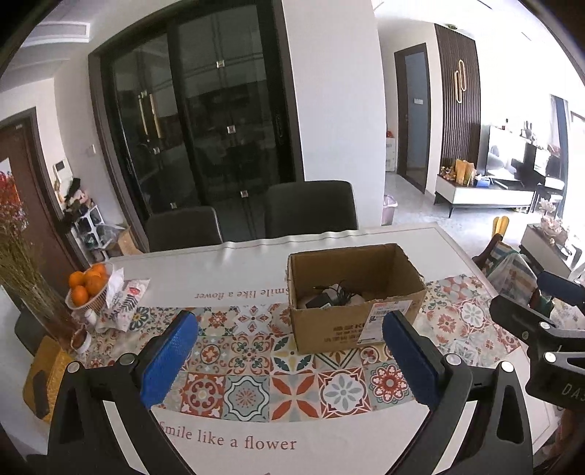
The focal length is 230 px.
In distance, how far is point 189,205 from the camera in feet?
5.722

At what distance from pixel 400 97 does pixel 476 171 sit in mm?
1732

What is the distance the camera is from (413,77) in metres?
2.385

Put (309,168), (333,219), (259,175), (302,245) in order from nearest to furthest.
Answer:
(302,245) → (333,219) → (309,168) → (259,175)

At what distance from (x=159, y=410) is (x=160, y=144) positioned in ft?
5.805

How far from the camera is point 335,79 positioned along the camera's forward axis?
110.4 cm

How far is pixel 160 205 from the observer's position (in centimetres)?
175.1

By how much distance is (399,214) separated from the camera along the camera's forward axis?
229.3 centimetres

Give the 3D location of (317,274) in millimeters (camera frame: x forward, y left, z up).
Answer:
(483, -59, -57)

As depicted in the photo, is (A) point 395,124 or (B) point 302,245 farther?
(A) point 395,124

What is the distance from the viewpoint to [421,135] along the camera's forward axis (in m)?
2.900

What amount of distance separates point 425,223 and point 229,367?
82.1 centimetres

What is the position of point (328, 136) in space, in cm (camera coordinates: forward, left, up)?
(134.0, -25.3, 73.9)

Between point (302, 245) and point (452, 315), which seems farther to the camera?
point (302, 245)

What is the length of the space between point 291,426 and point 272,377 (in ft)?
0.360

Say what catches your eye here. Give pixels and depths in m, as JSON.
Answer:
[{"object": "crinkled floral packet", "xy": [120, 297], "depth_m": 0.524}]

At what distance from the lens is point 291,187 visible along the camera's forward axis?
2.987 ft

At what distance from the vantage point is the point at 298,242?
760 millimetres
